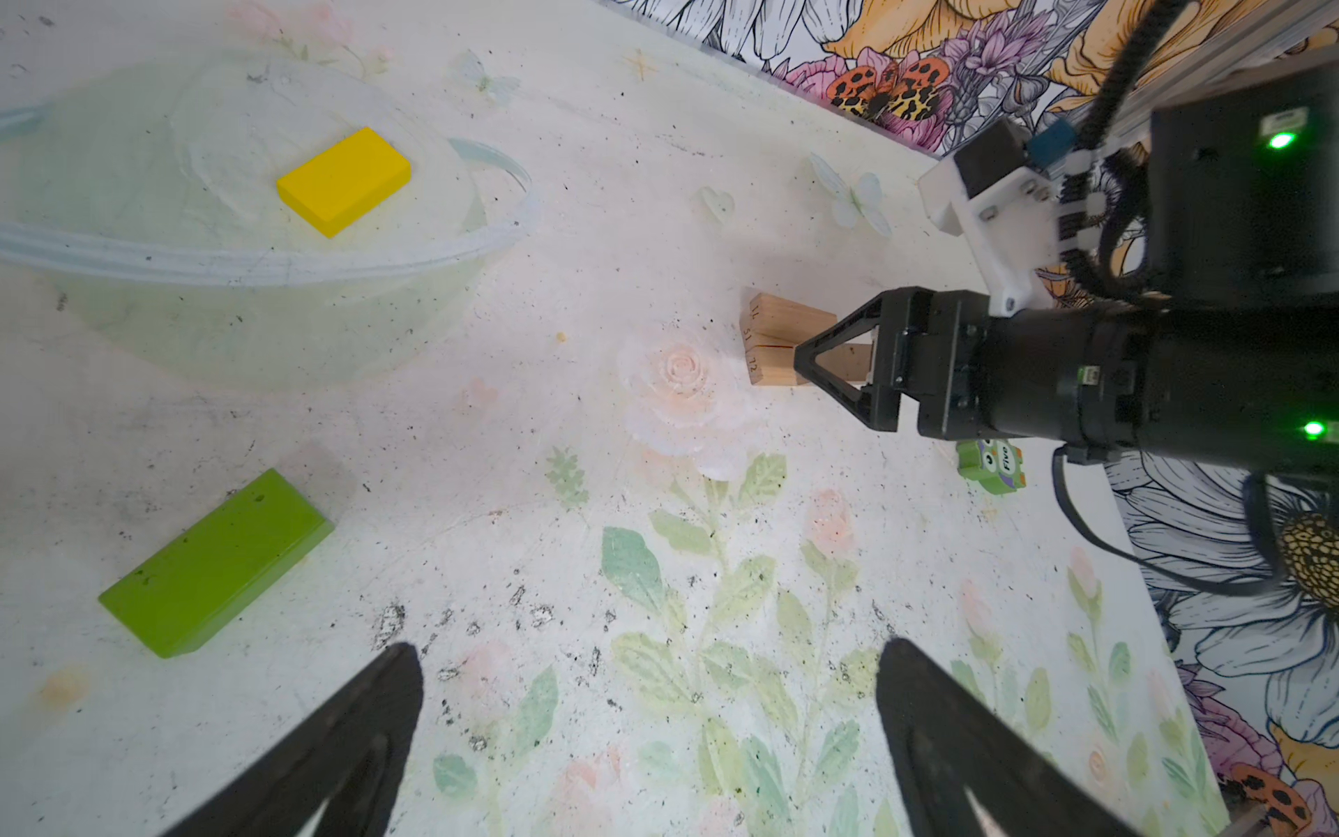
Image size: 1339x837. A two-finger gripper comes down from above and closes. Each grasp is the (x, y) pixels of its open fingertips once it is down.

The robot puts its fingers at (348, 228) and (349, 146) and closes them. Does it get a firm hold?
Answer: No

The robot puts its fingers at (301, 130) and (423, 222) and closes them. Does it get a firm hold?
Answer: Yes

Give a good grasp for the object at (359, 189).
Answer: [[308, 152], [388, 220]]

